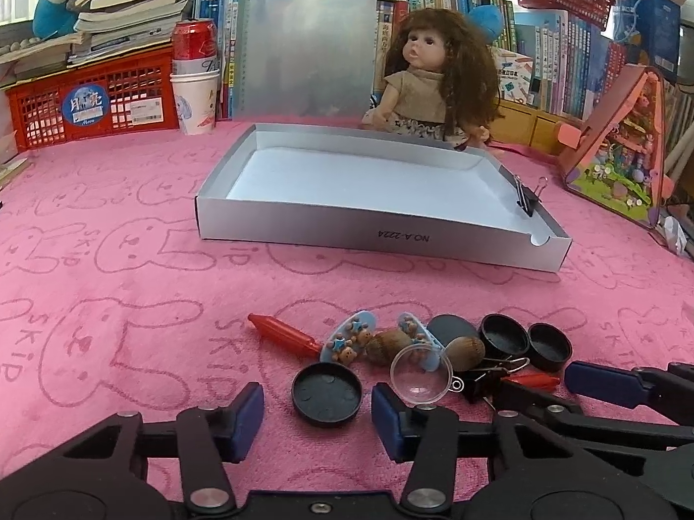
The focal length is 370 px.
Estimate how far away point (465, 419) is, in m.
0.17
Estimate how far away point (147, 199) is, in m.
0.32
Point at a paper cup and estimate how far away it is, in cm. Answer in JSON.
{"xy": [195, 102], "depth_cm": 46.4}
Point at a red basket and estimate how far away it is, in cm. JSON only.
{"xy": [89, 107], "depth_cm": 49.0}
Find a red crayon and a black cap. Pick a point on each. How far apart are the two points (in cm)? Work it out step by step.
Red crayon: pixel (282, 334), depth ≈ 19.1 cm
Black cap: pixel (327, 400), depth ≈ 16.8 cm
Offset in the image plane ≈ 3.7 cm
Depth offset = 19.1 - 16.8 = 2.3 cm
Total distance = √(offset in the image plane² + depth offset²) = √(3.7² + 2.3²) = 4.4 cm
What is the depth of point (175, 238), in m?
0.27
